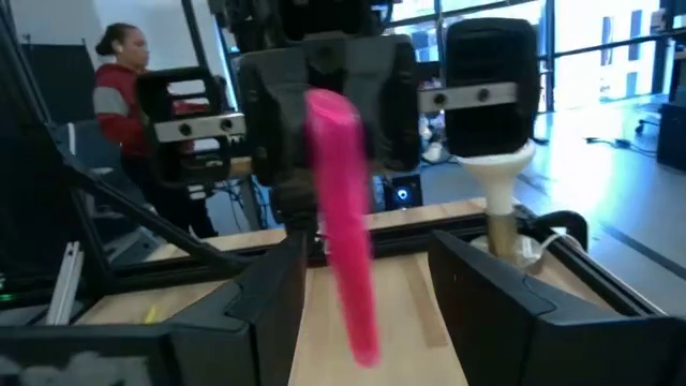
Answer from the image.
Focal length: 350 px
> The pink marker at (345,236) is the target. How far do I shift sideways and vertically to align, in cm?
left: 0.9 centimeters; up: 1.6 centimeters
